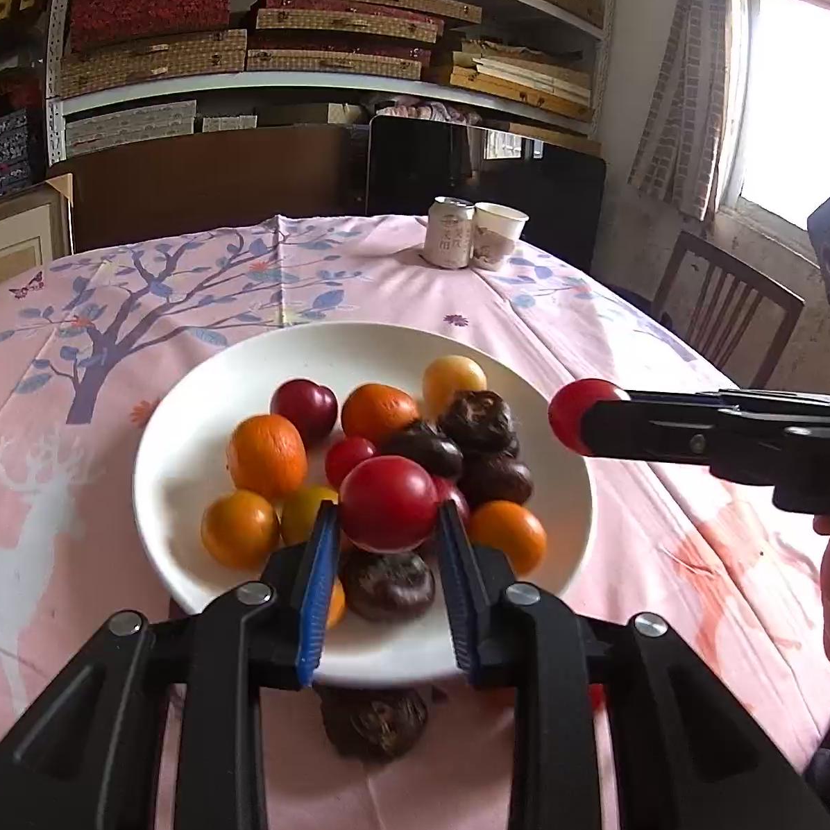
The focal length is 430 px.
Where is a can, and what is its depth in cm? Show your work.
Position in the image: (447, 248)
Opposite edges: (426, 229), (472, 236)
Size in the image = sqrt((472 - 426)^2 + (236 - 229)^2) = 47 px
Actual size: about 6.1 cm
Depth = focal length * actual size / size in the image = 430 * 6.1 / 47 = 55.8 cm
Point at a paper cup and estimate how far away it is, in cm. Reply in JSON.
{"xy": [497, 225], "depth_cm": 52.0}
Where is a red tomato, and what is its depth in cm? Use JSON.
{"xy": [574, 398], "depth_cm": 13.6}
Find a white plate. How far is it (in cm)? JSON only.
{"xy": [182, 473], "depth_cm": 21.8}
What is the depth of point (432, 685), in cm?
16.2
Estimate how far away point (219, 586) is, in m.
0.171
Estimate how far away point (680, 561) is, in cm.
21.5
